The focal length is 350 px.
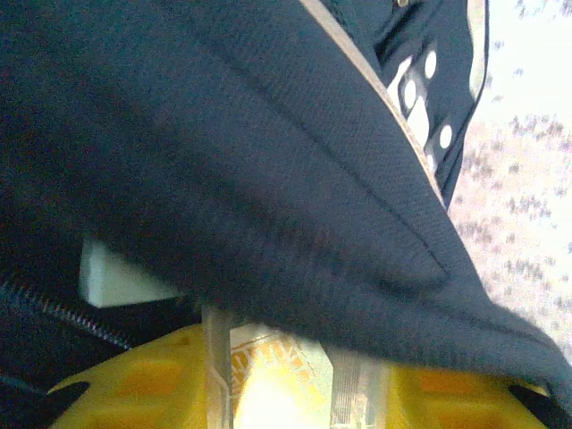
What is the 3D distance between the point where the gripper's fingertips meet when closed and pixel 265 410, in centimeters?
1.9

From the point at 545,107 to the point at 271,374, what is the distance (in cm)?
40.6

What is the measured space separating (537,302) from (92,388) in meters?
0.631

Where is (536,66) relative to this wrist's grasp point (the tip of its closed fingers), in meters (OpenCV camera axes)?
(0.236, -0.178, 0.241)

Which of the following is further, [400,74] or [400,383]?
[400,74]

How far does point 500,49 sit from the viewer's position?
1.120ft

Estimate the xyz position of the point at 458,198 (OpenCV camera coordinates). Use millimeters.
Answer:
(233, -22, 483)

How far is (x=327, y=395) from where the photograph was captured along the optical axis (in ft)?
0.264

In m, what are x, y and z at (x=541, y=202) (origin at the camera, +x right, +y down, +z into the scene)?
(0.304, -0.015, 0.420)

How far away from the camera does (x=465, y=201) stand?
48.1cm

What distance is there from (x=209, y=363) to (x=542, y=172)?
1.483 feet

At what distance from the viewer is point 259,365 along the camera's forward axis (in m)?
0.079

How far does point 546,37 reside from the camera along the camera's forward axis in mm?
316

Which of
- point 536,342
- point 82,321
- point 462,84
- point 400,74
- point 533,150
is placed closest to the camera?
point 536,342

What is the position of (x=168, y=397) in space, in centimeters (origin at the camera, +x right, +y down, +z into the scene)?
(-2.1, 3.1, 5.9)

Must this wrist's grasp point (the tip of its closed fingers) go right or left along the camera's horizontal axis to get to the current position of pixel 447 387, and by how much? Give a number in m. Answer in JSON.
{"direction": "right", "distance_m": 0.027}

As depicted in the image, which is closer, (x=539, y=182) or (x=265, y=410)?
(x=265, y=410)

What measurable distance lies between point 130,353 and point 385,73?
0.582 ft

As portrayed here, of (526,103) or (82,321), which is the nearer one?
(82,321)

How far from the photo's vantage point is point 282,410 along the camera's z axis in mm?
78

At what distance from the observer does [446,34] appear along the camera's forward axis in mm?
238

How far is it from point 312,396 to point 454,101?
266 millimetres

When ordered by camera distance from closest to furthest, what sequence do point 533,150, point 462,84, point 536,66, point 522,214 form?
point 462,84 → point 536,66 → point 533,150 → point 522,214

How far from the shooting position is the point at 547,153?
1.245 feet

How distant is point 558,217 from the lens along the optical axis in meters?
0.421

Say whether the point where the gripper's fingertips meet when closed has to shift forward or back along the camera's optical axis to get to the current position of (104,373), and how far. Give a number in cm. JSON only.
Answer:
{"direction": "back", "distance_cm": 2.7}

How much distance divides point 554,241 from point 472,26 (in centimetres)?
31.6
